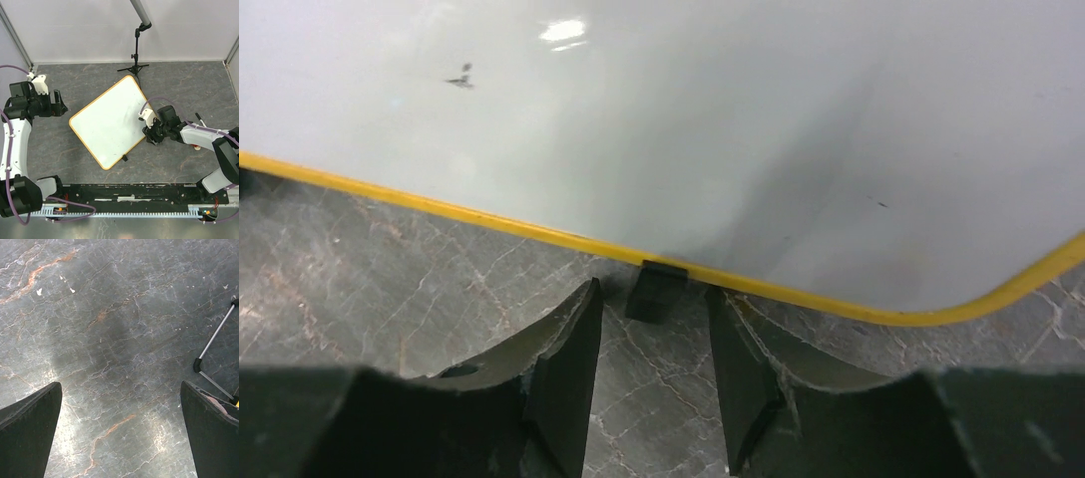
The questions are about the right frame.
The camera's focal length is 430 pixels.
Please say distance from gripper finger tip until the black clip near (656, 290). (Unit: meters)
around 0.003 meters
